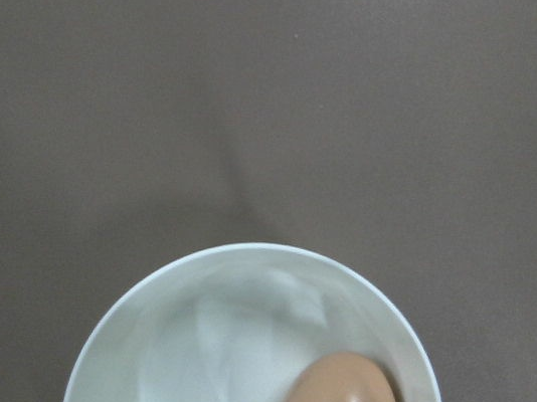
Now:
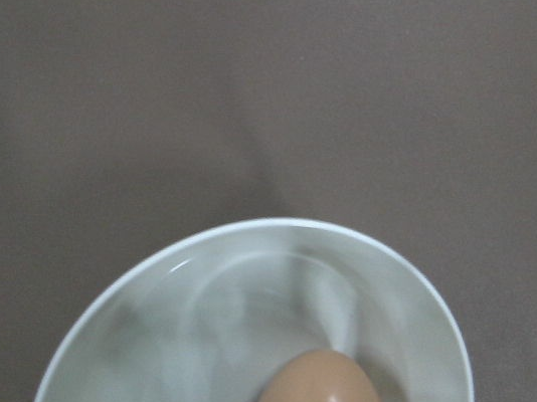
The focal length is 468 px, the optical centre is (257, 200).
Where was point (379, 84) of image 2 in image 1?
[390, 130]
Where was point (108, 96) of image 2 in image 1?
[143, 138]
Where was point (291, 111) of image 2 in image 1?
[309, 152]
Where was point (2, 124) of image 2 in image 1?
[46, 161]
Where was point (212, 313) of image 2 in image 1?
[237, 337]
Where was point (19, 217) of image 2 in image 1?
[60, 247]
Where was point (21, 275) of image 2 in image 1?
[61, 300]
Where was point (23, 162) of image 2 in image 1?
[65, 196]
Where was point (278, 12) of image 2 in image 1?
[298, 63]
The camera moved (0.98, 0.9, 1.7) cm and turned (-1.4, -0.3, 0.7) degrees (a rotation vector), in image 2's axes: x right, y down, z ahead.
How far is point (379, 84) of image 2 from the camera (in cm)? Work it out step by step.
In image 1: (390, 130)
Lens distortion: small
Corrected for the turn = (390, 130) rotated by (1.4, 0.3, -0.7) degrees = (392, 117)
Disparity in y = 117 − 84 = 33 px
Pixels from centre = 117 − 200 = -83 px
Depth = (focal length × move down − pixels from centre × move ahead) ÷ disparity = (468 × 0.9 − (-83) × 1.7) ÷ 33 = (421.2 − (-141.1)) ÷ 33 = 562.3 ÷ 33 = 17.0 cm
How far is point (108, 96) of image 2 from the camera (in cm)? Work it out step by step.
In image 1: (143, 138)
Lens distortion: small
Corrected for the turn = (143, 138) rotated by (1.4, 0.3, -0.7) degrees = (144, 128)
Disparity in x = 144 − 108 = 36 px
Pixels from centre = 144 − 257 = -113 px
Depth = (focal length × move right − pixels from centre × move ahead) ÷ disparity = (468 × 0.98 − (-113) × 1.7) ÷ 36 = (458.64 − (-192.1)) ÷ 36 = 650.74 ÷ 36 = 18.1 cm
